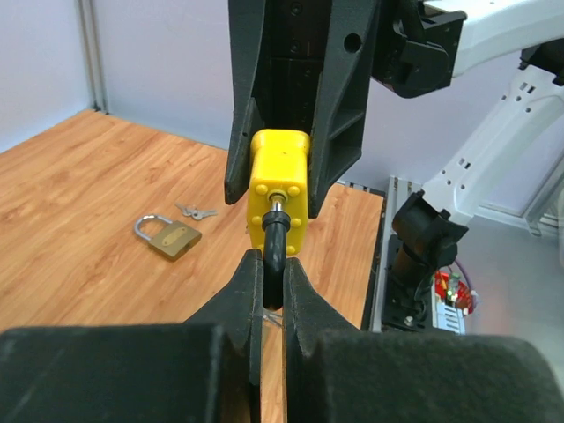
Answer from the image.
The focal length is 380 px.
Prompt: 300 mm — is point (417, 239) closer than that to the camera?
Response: No

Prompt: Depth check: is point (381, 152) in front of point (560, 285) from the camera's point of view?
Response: No

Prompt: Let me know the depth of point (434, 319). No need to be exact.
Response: Around 545 mm

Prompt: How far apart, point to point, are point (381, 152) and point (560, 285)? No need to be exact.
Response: Around 405 mm

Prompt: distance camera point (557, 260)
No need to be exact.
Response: Around 704 mm

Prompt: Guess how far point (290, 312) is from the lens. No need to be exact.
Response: Around 88 mm

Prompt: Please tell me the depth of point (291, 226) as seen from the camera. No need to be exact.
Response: Around 152 mm

